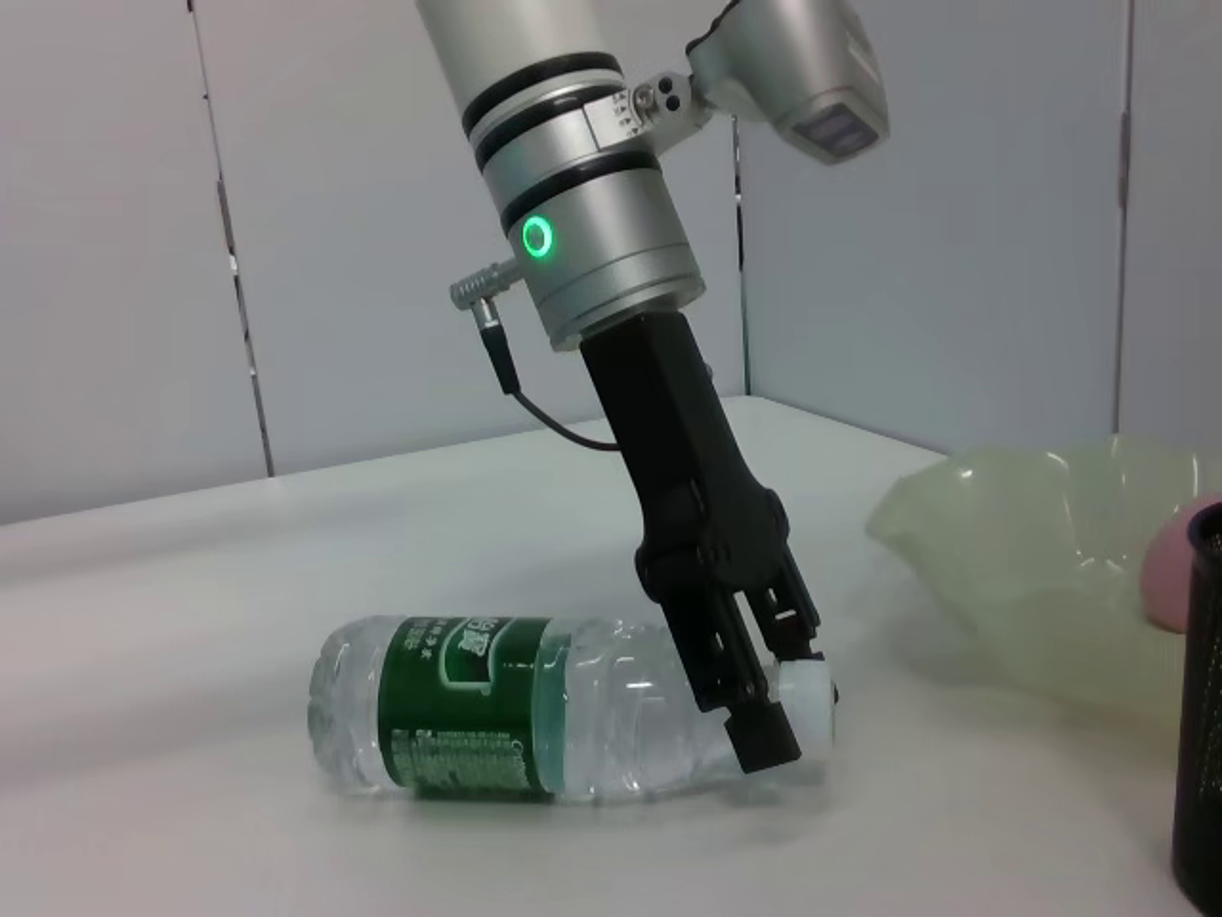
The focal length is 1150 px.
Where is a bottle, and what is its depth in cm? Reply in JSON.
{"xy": [480, 730], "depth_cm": 37.8}
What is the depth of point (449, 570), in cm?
63.0
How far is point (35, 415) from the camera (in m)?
0.795
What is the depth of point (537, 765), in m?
0.377
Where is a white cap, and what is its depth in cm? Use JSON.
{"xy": [816, 694], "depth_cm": 37.7}
